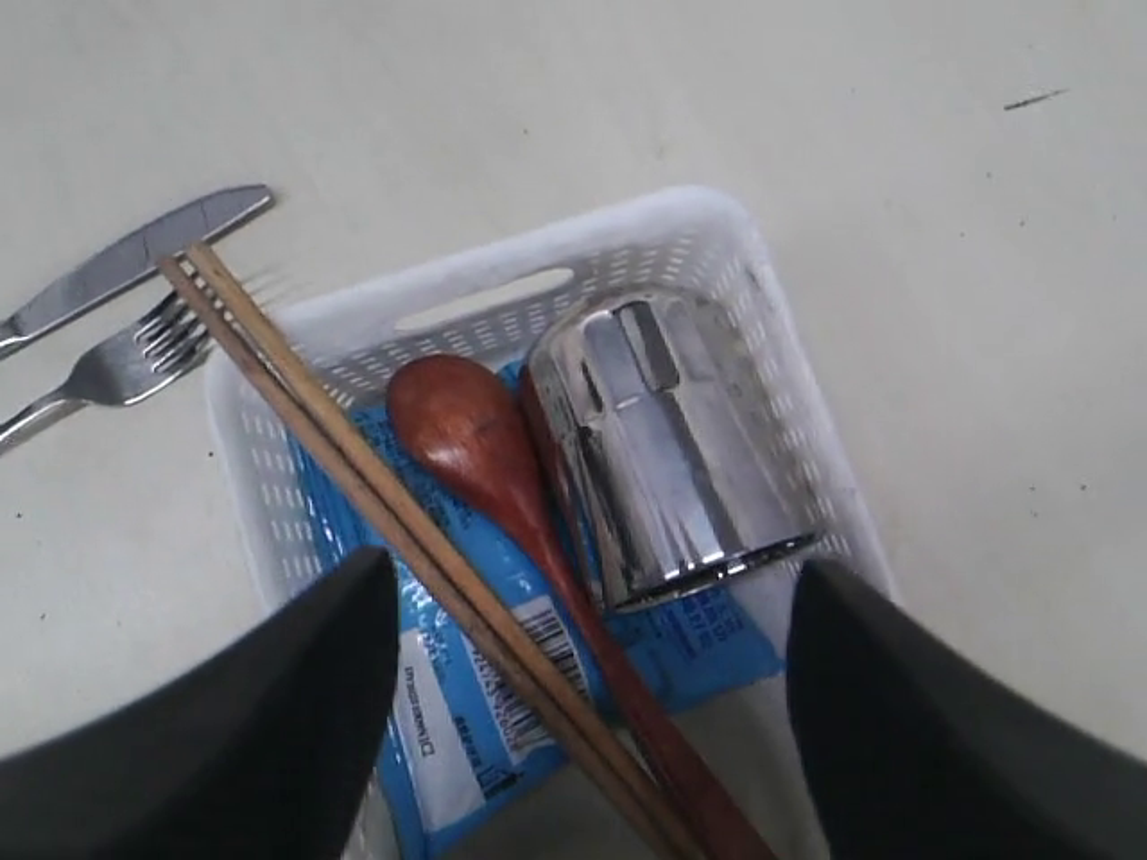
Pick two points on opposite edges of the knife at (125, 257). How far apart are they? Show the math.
Physical size ~ 1.7 cm
Edge pixels: (117, 242), (139, 281)
Size in pixels = sqrt((139 - 117)**2 + (281 - 242)**2) = 45 px
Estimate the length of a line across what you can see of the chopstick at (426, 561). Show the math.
Physical size ~ 1.1 cm
Edge pixels: (414, 572), (449, 543)
Size in pixels = sqrt((449 - 414)**2 + (572 - 543)**2) = 45 px
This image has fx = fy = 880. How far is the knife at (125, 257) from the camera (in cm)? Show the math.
Depth = focal length * physical size / size in pixels = 880 * 1.7 / 45 = 33.2 cm
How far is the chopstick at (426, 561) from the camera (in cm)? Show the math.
Depth = focal length * physical size / size in pixels = 880 * 1.1 / 45 = 21.5 cm
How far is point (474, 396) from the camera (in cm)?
24.8
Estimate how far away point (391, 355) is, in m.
0.257
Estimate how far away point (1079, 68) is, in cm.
32.5
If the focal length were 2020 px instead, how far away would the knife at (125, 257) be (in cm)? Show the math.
Depth = focal length * physical size / size in pixels = 2020 * 1.7 / 45 = 76.3 cm
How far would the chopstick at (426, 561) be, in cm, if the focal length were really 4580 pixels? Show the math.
Depth = focal length * physical size / size in pixels = 4580 * 1.1 / 45 = 112.0 cm
